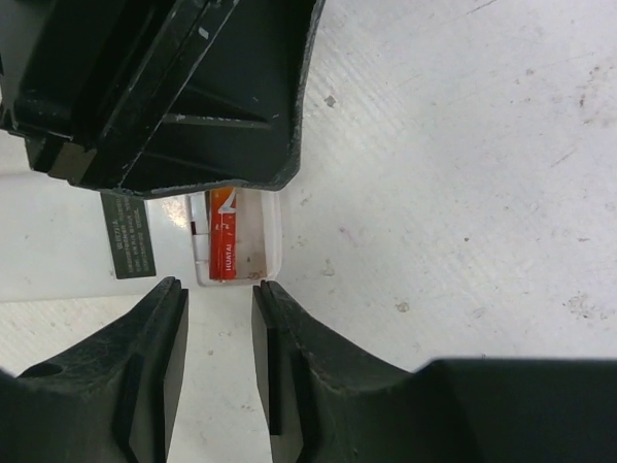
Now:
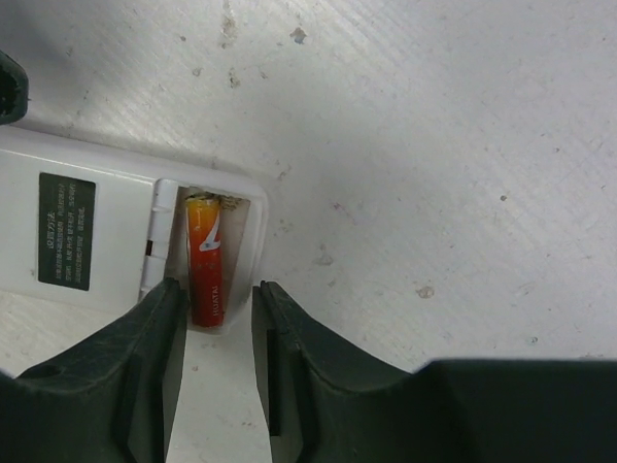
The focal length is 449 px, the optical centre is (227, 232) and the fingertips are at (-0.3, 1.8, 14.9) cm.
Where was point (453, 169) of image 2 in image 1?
[431, 213]
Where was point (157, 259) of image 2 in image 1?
[201, 238]
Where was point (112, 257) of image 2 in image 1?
[168, 244]
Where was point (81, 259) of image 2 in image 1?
[145, 250]
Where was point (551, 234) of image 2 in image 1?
[499, 271]
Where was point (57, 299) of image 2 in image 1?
[132, 291]
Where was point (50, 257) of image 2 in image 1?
[122, 256]
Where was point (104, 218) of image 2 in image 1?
[155, 214]
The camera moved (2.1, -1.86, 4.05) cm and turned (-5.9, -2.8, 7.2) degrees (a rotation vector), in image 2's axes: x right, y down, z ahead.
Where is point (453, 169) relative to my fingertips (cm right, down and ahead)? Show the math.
In image 1: (431, 213)
Lens distortion: small
Without the rotation = (431, 213) rotated by (5.9, 2.8, -7.2) degrees = (454, 137)
Shift in y = 137 - 169 = -32 px
Pixels from centre = 137 - 232 = -95 px
Depth = (focal length * move down - pixels from centre * move ahead) / shift = (449 * (-1.86) - (-95) * 4.05) / (-32) = (-835.14 - (-384.75)) / (-32) = -450.39 / (-32) = 14.1 cm
Right of the camera = (x - centre x) * depth / focal length = (453 - 227) * 14.1 / 449 = 7.1 cm
Down from the camera = (y - centre y) * depth / focal length = (169 - 232) * 14.1 / 449 = -2.0 cm
From the fingertips = (right, down, depth) - fingertips = (7.1, -2.0, 14.1) - (-0.3, 1.8, 14.9) = (7.4, -3.8, -0.8) cm
Would the fingertips close on that exact spot? no
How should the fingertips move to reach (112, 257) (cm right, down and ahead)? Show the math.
In image 1: (168, 244)
Lens distortion: small
Without the rotation = (168, 244) rotated by (5.9, 2.8, -7.2) degrees = (189, 204)
Shift in x = 189 - 112 = 77 px
Pixels from centre = 189 - 227 = -38 px
Depth = (focal length * move right - pixels from centre * move ahead) / shift = (449 * 2.1 - (-38) * 4.05) / 77 = (942.9 - (-153.9)) / 77 = 1096.8 / 77 = 14.2 cm
Right of the camera = (x - centre x) * depth / focal length = (112 - 227) * 14.2 / 449 = -3.6 cm
Down from the camera = (y - centre y) * depth / focal length = (257 - 232) * 14.2 / 449 = 0.8 cm
From the fingertips = (right, down, depth) - fingertips = (-3.6, 0.8, 14.2) - (-0.3, 1.8, 14.9) = (-3.3, -1.0, -0.7) cm
Would the fingertips close on that exact spot? maybe
